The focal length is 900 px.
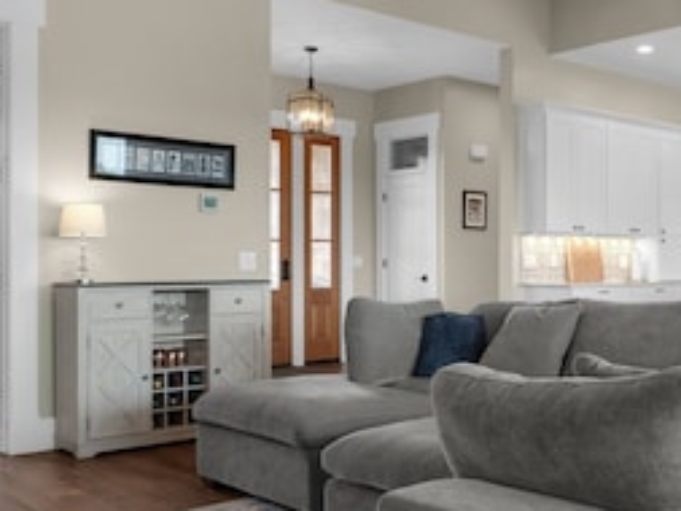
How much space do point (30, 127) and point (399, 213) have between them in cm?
474

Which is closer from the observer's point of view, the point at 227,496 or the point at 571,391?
the point at 571,391

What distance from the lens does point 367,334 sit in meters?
4.58

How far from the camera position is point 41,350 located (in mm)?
5530

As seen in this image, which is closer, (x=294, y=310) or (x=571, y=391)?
(x=571, y=391)

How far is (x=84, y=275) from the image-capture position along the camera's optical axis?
223 inches

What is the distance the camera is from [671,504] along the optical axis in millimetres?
1292

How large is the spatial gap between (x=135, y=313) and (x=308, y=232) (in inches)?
166

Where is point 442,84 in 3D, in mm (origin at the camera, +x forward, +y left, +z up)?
(9059, -1050, 1704)

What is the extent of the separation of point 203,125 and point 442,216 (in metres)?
3.51

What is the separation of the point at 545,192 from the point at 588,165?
648 mm

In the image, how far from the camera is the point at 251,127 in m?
6.30

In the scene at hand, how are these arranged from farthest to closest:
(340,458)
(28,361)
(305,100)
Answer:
(305,100), (28,361), (340,458)

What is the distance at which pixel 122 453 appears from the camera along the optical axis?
5408 millimetres

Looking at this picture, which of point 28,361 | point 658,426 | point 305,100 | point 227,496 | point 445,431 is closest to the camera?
point 658,426

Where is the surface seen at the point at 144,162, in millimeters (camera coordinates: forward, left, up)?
(5864, 1133, 553)

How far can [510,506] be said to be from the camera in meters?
1.42

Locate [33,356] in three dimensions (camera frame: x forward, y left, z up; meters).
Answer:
(5.50, 1.66, -0.58)

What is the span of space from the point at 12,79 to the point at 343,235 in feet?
15.3

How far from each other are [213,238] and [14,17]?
65.2 inches

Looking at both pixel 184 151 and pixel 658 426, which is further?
pixel 184 151

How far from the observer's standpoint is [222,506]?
4057mm

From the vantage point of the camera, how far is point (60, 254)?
222 inches
